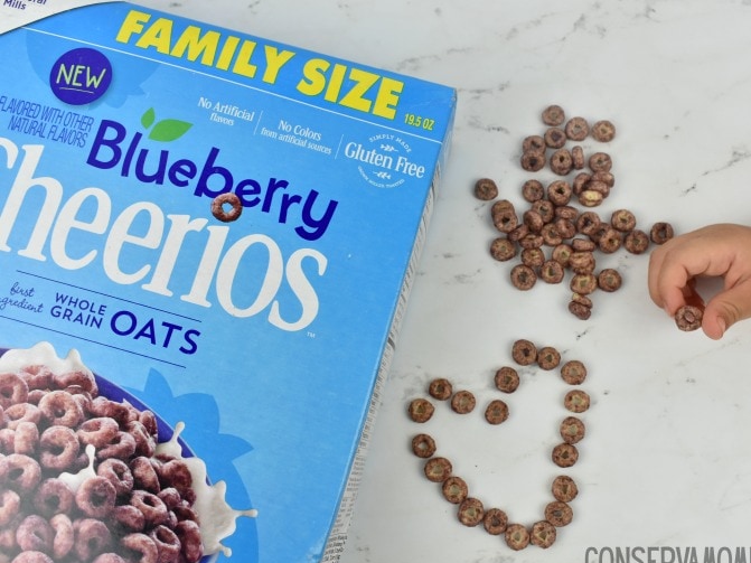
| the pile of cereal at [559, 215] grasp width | 110 mm |
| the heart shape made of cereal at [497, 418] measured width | 96 mm |
